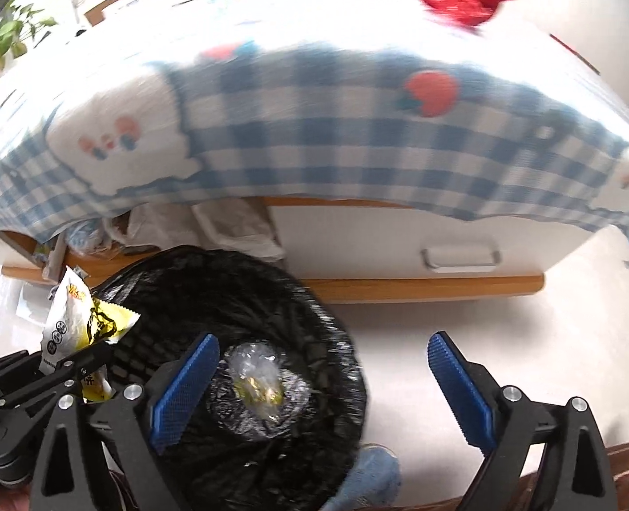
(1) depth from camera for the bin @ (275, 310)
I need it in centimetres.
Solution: 29.3
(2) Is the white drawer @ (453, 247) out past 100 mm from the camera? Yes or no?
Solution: Yes
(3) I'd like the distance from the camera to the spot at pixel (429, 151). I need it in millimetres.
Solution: 111
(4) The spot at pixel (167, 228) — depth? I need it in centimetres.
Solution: 28.9
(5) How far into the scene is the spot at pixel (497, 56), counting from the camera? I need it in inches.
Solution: 2.9
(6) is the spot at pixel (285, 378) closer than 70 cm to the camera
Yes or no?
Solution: Yes
